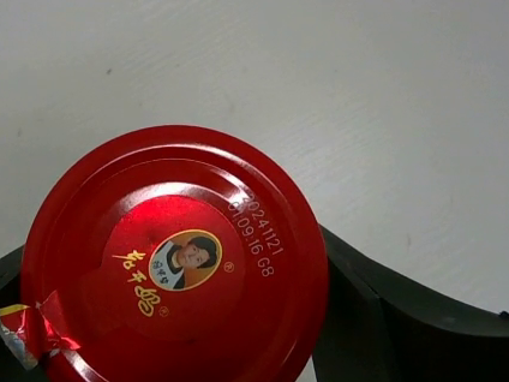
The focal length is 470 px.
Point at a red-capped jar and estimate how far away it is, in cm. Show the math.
Location: (174, 267)
Edges: (45, 326), (320, 236)
Size in the image = √((320 − 45)² + (326 − 236)²) = 289 px
Physical size ≈ 5.9 cm
Distance = focal length × physical size ÷ size in the image = 470 × 5.9 ÷ 289 = 9.6 cm
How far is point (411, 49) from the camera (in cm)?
27.2
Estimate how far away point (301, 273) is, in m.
0.10
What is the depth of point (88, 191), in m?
0.10
